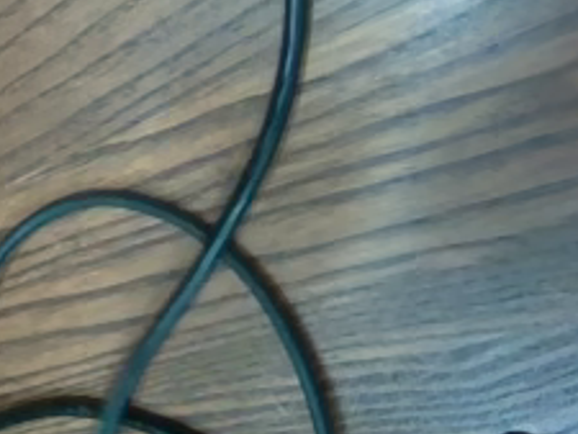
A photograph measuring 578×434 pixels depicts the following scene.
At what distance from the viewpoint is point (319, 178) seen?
19.3cm

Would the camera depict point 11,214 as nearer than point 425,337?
No

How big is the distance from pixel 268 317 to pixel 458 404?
45mm

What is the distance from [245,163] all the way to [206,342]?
4.8 cm

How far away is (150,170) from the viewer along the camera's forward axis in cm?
20.4

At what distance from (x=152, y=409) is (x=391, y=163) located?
3.64 inches

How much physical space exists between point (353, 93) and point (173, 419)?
0.098m

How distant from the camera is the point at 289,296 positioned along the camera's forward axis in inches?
8.00

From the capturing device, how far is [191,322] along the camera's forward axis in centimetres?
21.2

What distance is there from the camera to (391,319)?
198mm

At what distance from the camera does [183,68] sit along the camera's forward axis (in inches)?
7.63

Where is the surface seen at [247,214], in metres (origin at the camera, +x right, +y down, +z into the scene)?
(-0.010, -0.001, 0.200)

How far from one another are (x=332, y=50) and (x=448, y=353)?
0.231 feet

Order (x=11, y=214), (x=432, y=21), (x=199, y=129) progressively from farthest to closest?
(x=11, y=214), (x=199, y=129), (x=432, y=21)

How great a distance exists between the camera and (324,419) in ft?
0.679

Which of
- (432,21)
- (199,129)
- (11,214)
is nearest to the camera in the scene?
(432,21)

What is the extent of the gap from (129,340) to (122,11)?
0.281ft

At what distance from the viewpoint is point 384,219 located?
19.2cm

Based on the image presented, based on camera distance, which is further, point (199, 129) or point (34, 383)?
point (34, 383)

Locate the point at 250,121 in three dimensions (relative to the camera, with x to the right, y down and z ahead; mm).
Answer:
(-9, -22, 193)

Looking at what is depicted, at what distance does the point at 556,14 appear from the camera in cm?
17.1

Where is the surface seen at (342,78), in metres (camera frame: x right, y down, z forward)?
(0.011, -0.030, 0.185)
